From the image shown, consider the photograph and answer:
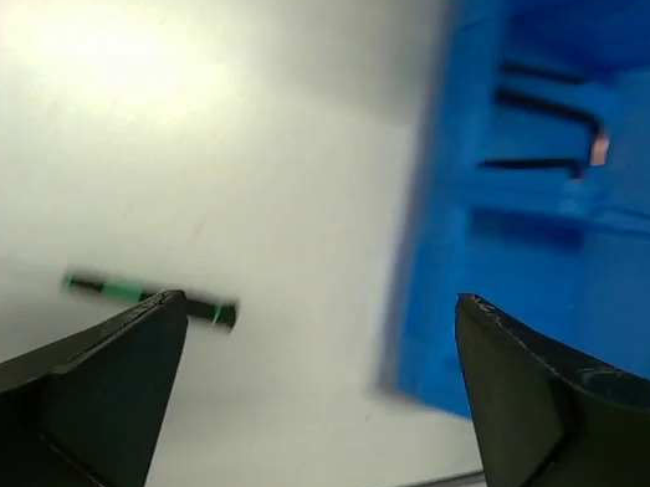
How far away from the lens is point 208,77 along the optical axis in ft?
0.927

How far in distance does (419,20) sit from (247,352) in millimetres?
259

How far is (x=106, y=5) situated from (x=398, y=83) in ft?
0.615

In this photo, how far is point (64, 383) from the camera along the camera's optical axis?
87 millimetres

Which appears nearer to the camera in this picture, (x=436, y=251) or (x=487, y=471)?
(x=487, y=471)

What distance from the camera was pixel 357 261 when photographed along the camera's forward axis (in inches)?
13.83

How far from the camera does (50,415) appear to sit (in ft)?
0.271

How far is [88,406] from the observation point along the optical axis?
0.095 meters

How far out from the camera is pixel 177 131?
0.279 m

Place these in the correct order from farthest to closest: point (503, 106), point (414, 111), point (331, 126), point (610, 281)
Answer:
point (610, 281) → point (503, 106) → point (414, 111) → point (331, 126)

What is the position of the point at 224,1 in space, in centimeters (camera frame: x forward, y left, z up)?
(28.0, 5.8, 13.8)

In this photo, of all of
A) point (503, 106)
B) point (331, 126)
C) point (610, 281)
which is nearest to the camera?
point (331, 126)

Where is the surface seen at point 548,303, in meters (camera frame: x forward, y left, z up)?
(0.461, -0.215, -0.058)

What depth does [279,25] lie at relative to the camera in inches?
11.68

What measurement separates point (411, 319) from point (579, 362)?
0.264 m

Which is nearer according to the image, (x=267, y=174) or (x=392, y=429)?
(x=267, y=174)

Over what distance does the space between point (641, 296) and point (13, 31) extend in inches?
19.33

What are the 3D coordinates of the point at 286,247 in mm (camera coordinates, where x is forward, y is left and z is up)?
(324, 25, -3)

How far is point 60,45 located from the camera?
24.7 centimetres

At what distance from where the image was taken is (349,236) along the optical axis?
0.345m

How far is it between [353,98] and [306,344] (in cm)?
17.2

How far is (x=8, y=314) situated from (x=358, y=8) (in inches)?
10.86

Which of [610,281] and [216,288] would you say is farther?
[610,281]
